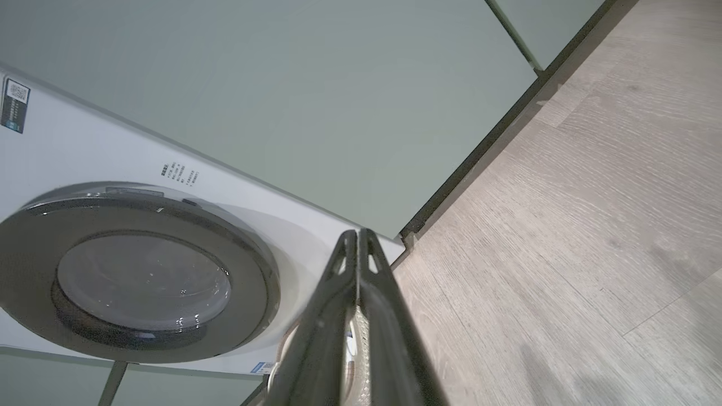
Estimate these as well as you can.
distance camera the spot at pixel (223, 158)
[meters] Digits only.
0.417
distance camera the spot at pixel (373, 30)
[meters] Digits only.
0.375
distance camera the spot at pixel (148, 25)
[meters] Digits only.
0.305
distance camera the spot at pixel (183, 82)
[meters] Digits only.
0.347
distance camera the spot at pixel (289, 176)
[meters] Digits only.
0.464
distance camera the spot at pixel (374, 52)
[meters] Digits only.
0.391
